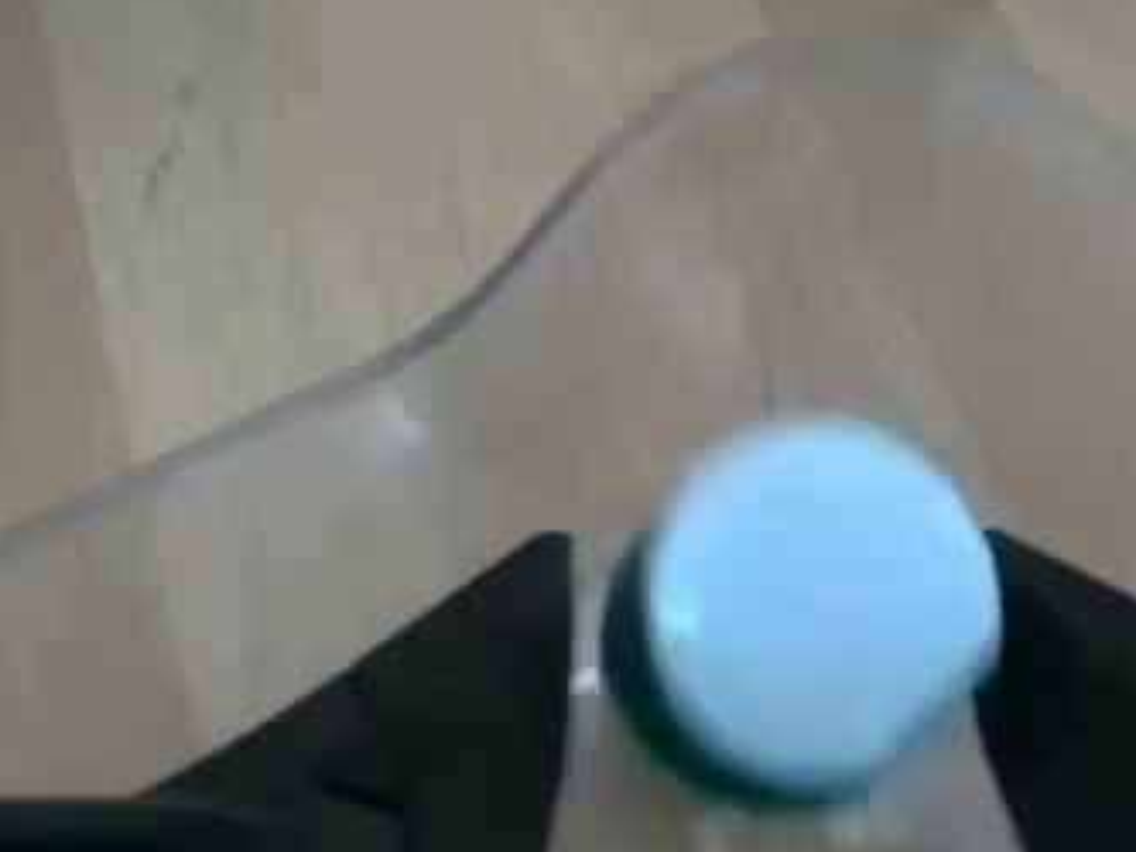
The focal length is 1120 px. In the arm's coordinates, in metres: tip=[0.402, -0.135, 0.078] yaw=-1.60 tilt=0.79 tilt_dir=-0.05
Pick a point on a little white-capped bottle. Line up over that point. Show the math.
Little white-capped bottle: pixel (805, 614)
Where the gripper would land: (762, 580)
Offset right in the picture ≈ 0.000 m
Offset up in the picture ≈ -0.009 m
Picture right, in the arm's axes = (cos(yaw), sin(yaw)) = (cos(-1.60), sin(-1.60)) = (-0.029, -1.000)
Picture up, in the arm's axes = (-sin(yaw), cos(yaw)) = (1.000, -0.029)
Move = offset right · picture right + offset up · picture up = 0.000 · (-0.029, -1.000) + (-0.009) · (1.000, -0.029) = (-0.009, 0.000) m
Target = tip + move = (0.402, -0.135) + (-0.009, 0.000) = (0.393, -0.135) m
Length of the move = √((-0.009)² + 0.000²) = 0.009 m
Already lined up (within 0.02 m)? 0.009 < 0.02, so yes
